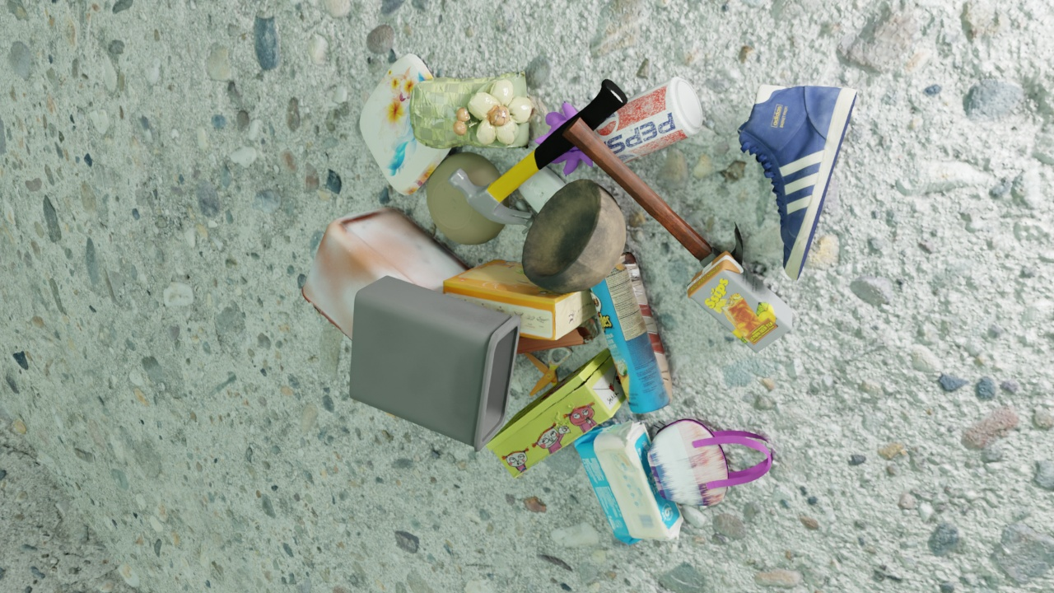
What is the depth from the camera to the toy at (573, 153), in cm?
107.3
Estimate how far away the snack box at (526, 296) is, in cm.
114.6
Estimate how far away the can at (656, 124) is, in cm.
99.4
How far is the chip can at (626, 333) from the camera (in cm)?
110.1
